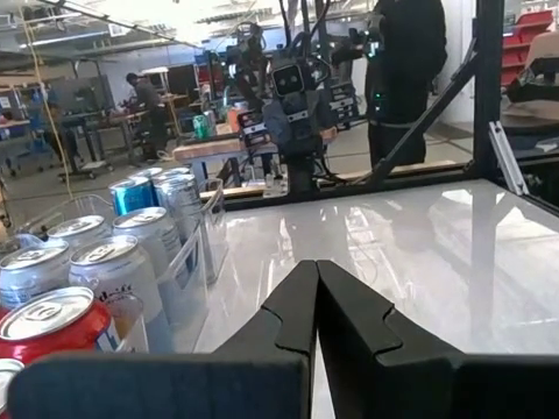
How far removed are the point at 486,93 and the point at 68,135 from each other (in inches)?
177.38

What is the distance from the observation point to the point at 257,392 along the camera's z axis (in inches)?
1.39

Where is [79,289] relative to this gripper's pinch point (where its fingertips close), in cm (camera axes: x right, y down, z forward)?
(-14.8, 3.4, 14.7)

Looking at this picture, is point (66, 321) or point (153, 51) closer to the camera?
point (66, 321)

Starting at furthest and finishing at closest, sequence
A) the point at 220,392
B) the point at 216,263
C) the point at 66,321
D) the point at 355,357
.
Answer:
the point at 216,263, the point at 66,321, the point at 355,357, the point at 220,392

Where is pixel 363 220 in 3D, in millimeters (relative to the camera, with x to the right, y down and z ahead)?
(137, 18, 611)

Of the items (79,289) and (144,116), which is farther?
(144,116)

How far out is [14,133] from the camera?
13.343 feet

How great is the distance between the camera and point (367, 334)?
64 mm

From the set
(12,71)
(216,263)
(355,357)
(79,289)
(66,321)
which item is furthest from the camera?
(12,71)

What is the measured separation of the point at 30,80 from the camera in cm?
404.3

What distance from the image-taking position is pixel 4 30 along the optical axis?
389.6cm

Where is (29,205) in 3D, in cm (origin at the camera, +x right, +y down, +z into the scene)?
(-251.2, -3.9, 380.7)

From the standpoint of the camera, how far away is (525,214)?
545mm

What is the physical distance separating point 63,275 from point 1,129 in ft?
15.42

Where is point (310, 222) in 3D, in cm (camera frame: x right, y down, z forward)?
(5.3, 2.3, 64.0)

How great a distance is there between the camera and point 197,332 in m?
0.40

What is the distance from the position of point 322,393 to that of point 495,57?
0.65 metres

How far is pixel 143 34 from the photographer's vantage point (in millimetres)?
4066

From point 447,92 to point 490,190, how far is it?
7.60 inches

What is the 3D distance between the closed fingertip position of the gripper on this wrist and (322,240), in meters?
0.46

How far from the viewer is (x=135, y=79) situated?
4179mm

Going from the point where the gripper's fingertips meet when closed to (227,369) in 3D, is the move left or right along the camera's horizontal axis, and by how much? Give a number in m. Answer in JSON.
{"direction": "left", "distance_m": 0.017}

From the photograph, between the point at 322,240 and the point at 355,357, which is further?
the point at 322,240

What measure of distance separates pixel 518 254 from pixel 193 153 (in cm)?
169.8

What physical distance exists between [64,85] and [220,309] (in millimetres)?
4567

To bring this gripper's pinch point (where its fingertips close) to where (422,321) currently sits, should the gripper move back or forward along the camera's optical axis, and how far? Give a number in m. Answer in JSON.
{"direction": "forward", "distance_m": 0.249}
